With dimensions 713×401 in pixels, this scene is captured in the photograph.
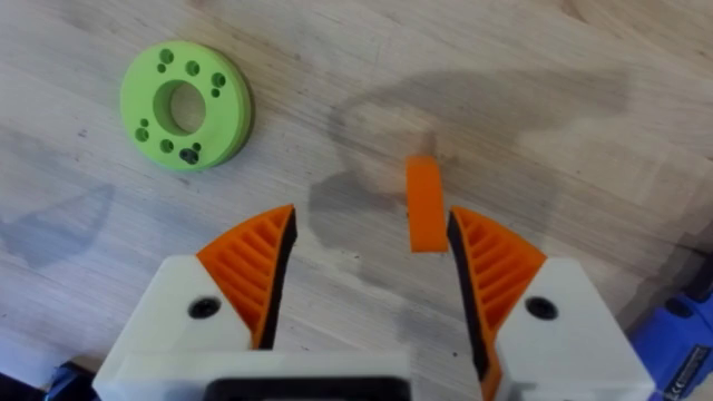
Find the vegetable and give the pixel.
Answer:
(187, 105)

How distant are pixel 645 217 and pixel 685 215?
27 mm

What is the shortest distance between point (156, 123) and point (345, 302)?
0.637 ft

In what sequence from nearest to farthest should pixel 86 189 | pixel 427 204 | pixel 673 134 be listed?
pixel 427 204 → pixel 673 134 → pixel 86 189

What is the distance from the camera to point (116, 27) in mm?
291

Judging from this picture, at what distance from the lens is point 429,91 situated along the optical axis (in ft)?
0.932

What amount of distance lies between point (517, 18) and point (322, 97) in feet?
0.461

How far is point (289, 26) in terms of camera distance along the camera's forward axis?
28.1 cm

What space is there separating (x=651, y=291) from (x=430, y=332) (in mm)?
168

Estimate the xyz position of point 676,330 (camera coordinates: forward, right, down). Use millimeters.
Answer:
(272, 211, 91)

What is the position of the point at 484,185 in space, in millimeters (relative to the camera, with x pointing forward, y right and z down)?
(296, 89, -7)

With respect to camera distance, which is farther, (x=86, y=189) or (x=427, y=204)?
(x=86, y=189)

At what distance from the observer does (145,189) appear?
31.8 centimetres

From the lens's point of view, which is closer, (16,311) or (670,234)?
(670,234)

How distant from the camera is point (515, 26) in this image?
27.0cm

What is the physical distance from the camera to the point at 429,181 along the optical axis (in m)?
0.235

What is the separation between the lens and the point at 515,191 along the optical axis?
0.969ft

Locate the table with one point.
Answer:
(535, 67)

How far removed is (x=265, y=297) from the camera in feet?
0.531
